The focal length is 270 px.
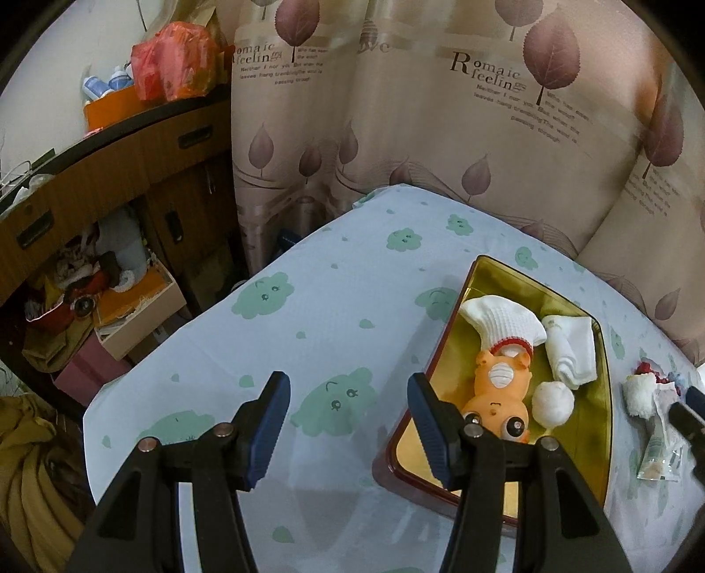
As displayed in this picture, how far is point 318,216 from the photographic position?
69.9 cm

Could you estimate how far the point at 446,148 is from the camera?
1.359 feet

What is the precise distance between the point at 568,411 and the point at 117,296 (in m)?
0.941

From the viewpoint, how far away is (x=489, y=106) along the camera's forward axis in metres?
0.314

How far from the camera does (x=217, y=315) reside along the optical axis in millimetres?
232

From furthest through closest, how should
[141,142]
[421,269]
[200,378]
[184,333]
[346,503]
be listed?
[141,142]
[421,269]
[184,333]
[200,378]
[346,503]

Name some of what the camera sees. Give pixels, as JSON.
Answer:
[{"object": "gold tin", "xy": [606, 352]}]

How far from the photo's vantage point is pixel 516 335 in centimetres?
18.4

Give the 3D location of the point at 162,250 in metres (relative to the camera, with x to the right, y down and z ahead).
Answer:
(-0.496, -0.144, 0.592)

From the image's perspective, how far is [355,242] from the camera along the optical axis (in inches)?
13.17

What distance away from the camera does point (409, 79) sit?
1.138 ft

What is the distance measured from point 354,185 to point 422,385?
521 millimetres

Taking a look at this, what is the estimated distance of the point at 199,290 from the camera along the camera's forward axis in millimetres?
810

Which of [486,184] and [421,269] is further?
[486,184]

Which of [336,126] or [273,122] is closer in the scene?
[273,122]

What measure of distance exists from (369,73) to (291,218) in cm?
42.2

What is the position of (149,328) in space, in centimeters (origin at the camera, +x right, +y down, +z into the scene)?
(-53.7, 6.5, 58.6)

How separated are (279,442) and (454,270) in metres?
0.274
